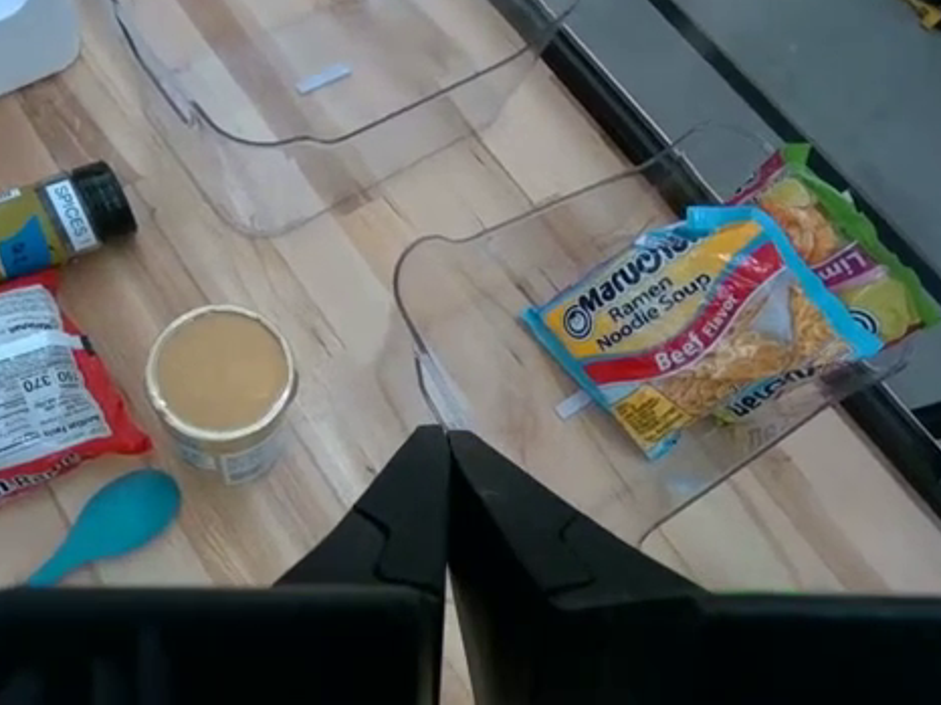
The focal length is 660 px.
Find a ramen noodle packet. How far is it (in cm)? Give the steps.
Location: (705, 312)
Endpoints: (650, 233), (734, 390)
Span in the image = √((734 − 650)² + (390 − 233)²) = 178 px
Real span ≈ 9.6 cm
Depth = focal length × real span / span in the image = 660 × 9.6 / 178 = 35.6 cm
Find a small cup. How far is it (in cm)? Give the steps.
Location: (235, 449)
Endpoints: (167, 423), (291, 361)
Span in the image = √((291 − 167)² + (423 − 361)²) = 139 px
Real span ≈ 5.4 cm
Depth = focal length × real span / span in the image = 660 × 5.4 / 139 = 25.6 cm
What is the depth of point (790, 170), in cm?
35.0
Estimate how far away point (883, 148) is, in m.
1.943
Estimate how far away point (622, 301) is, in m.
0.368
